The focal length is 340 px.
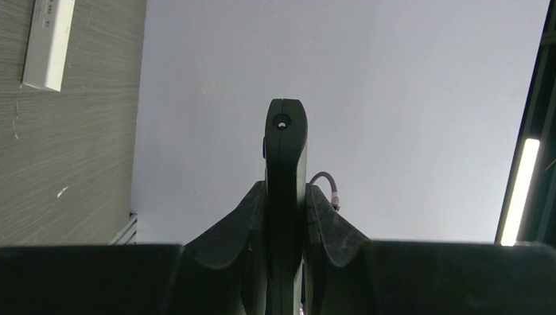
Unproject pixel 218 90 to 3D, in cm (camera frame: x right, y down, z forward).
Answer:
(-13.2, -15.0, 76.8)

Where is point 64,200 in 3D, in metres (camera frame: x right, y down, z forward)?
(-0.292, 0.058, 0.481)

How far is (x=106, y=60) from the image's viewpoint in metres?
0.550

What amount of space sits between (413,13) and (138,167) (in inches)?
28.45

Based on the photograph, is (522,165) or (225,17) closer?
(225,17)

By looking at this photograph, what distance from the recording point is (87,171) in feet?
1.779

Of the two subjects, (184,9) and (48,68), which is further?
(184,9)

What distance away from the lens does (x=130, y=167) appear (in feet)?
2.444

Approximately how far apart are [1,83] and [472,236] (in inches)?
39.74

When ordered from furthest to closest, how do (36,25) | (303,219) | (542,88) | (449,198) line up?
1. (542,88)
2. (449,198)
3. (36,25)
4. (303,219)

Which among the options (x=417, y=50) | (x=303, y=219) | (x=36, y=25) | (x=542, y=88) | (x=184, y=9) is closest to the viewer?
(x=303, y=219)

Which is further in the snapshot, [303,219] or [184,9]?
[184,9]

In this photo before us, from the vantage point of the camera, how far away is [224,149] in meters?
0.795

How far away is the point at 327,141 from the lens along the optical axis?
81.7 cm

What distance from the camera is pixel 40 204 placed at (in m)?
0.426

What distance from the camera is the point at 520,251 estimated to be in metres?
0.033

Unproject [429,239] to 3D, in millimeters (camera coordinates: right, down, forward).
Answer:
(396, 213, 890)

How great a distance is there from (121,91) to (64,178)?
8.60 inches

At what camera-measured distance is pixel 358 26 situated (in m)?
0.772

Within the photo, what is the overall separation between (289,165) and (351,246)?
33 mm

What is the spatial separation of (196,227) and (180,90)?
321mm

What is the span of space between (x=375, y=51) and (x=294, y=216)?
0.760 metres

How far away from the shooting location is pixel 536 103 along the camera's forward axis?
7.116 feet
